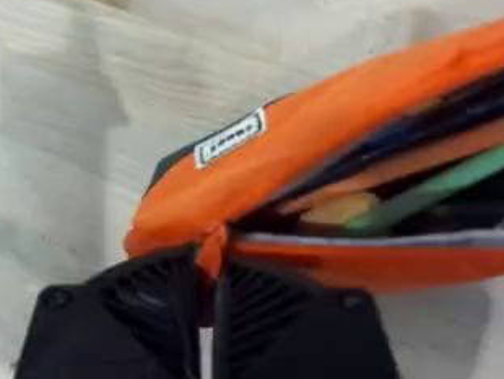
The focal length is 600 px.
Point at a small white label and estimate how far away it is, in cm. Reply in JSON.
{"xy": [246, 129], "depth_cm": 25.5}
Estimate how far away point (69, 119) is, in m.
0.345
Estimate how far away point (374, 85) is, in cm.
22.0
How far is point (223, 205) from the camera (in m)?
0.225
